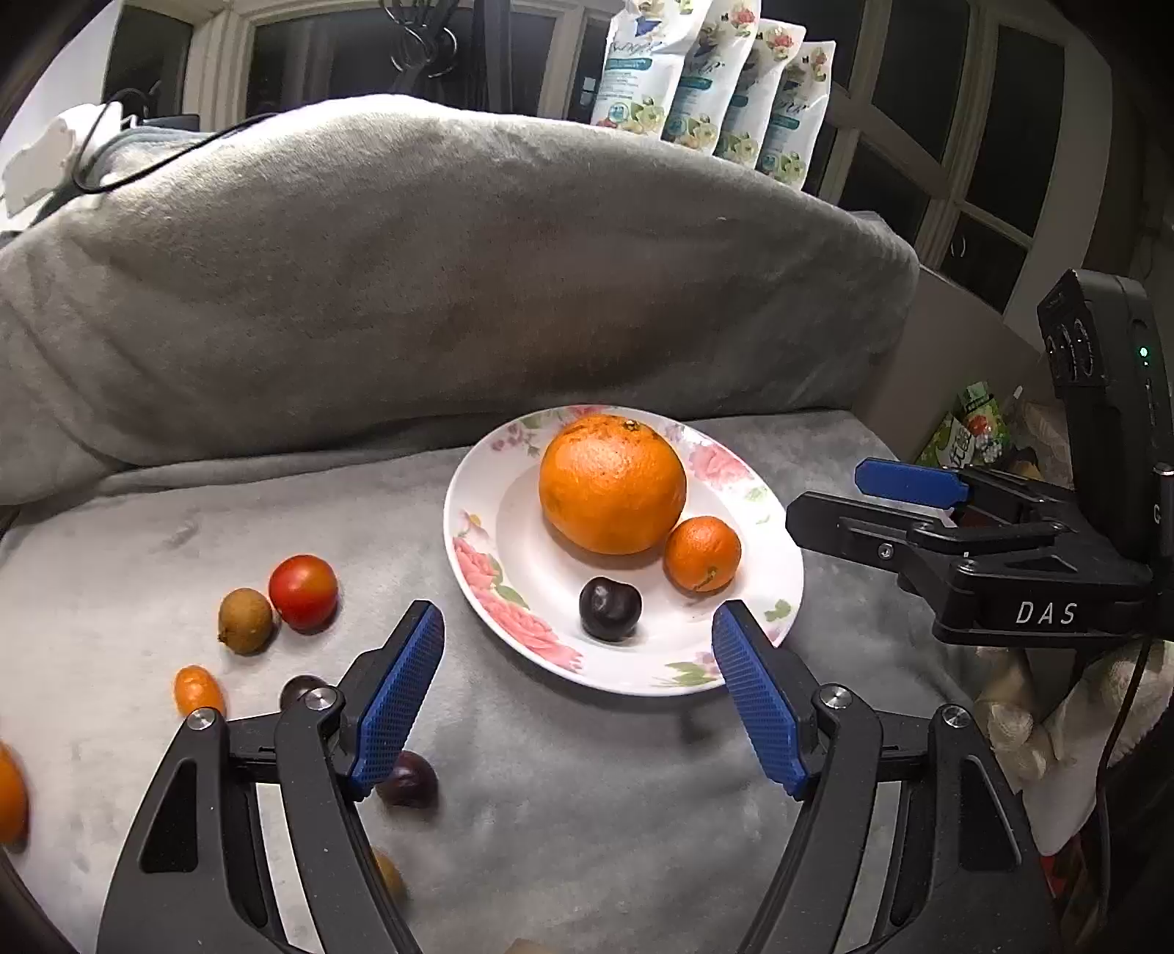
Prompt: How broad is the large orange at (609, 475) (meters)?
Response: 0.067 metres

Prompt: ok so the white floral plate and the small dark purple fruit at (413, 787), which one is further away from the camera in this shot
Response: the white floral plate

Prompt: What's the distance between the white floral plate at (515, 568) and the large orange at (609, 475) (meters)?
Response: 0.060 metres

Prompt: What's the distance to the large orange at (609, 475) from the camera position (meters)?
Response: 0.194 metres

